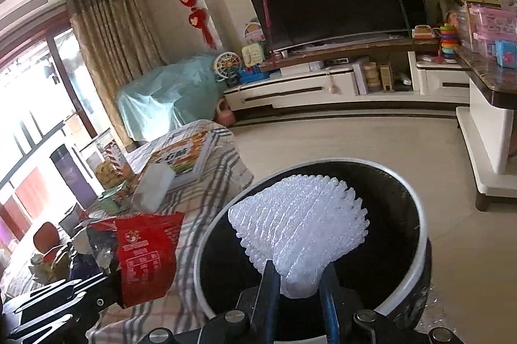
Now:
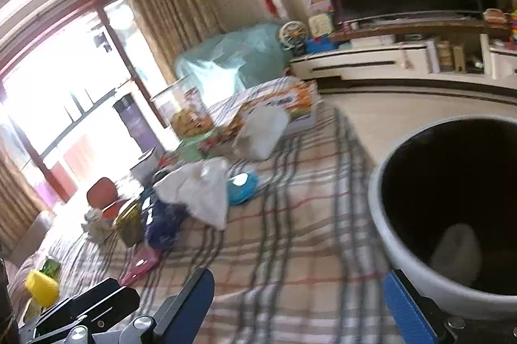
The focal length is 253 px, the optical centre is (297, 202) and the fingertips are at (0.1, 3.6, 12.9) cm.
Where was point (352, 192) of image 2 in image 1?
[195, 244]
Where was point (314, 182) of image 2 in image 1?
[176, 235]
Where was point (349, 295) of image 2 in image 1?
[179, 324]
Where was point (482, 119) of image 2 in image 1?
[335, 162]
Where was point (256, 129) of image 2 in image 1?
[148, 186]
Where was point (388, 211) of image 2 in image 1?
[202, 268]
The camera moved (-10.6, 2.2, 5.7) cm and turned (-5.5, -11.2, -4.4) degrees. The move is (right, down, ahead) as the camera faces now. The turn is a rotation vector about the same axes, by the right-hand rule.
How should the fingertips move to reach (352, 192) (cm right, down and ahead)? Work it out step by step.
Same point in image 1: (195, 244)
Lens distortion: too large to triangulate
Depth by eye ≈ 21.1 cm
Right of the camera = (x − centre x) × depth / focal length = (352 − 297) × 21.1 / 253 = 4.6 cm
Down from the camera = (y − centre y) × depth / focal length = (192 − 202) × 21.1 / 253 = -0.8 cm
From the fingertips = (right, down, depth) − fingertips = (4.6, -0.8, 21.1) − (0.1, 3.6, 12.9) = (4.5, -4.4, 8.2) cm
Between the fingers? no
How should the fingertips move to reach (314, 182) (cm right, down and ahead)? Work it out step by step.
Same point in image 1: (176, 235)
Lens distortion: too large to triangulate
Depth by eye ≈ 24.4 cm
Right of the camera = (x − centre x) × depth / focal length = (314 − 297) × 24.4 / 253 = 1.6 cm
Down from the camera = (y − centre y) × depth / focal length = (182 − 202) × 24.4 / 253 = -1.9 cm
From the fingertips = (right, down, depth) − fingertips = (1.6, -1.9, 24.4) − (0.1, 3.6, 12.9) = (1.5, -5.5, 11.5) cm
Between the fingers? no
